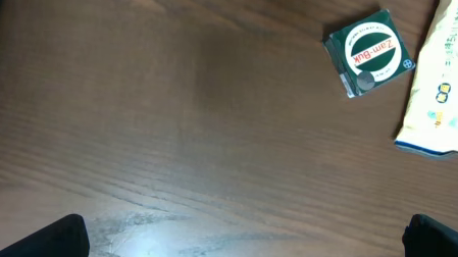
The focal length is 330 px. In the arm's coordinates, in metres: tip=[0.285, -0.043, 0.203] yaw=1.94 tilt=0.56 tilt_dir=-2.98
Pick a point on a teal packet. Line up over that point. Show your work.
Teal packet: at (366, 49)
Where the gripper would land: (211, 174)
Offset right in the picture ~ 0.139 m
Offset up in the picture ~ 0.117 m
Picture right, in the arm's axes = (cos(yaw), sin(yaw)) = (cos(1.94), sin(1.94)) = (-0.361, 0.933)
Picture up, in the arm's axes = (-sin(yaw), cos(yaw)) = (-0.933, -0.361)
Move = offset right * picture right + offset up * picture up = 0.139 * (-0.361, 0.933) + 0.117 * (-0.933, -0.361) = (-0.159, 0.087) m
New position = tip + move = (0.285, -0.043) + (-0.159, 0.087) = (0.126, 0.044) m
Length of the move = sqrt((-0.159)**2 + 0.087**2) = 0.181 m
Lined up to begin with (within 0.02 m)? 0.181 >= 0.02, so no
